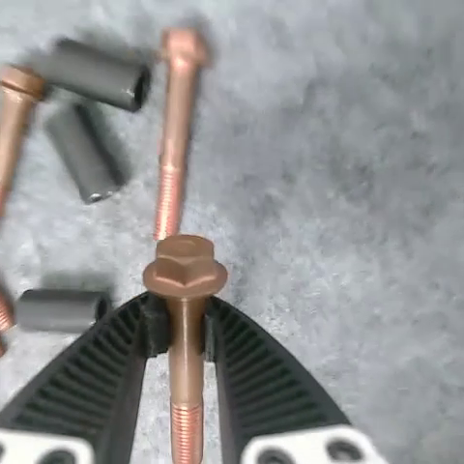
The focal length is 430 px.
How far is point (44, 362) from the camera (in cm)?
19.6
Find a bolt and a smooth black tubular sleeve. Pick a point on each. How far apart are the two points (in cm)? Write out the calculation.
Bolt: at (185, 48), depth ~ 14.8 cm
Smooth black tubular sleeve: at (79, 68), depth ~ 15.6 cm
Difference in the image plane ~ 3.8 cm
Depth difference = 15.6 - 14.8 = 0.8 cm
Total distance = sqrt(difference in the image plane**2 + depth difference**2) = sqrt(3.8**2 + 0.8**2) = 3.9 cm
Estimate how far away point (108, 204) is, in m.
0.18
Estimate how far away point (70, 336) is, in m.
0.19
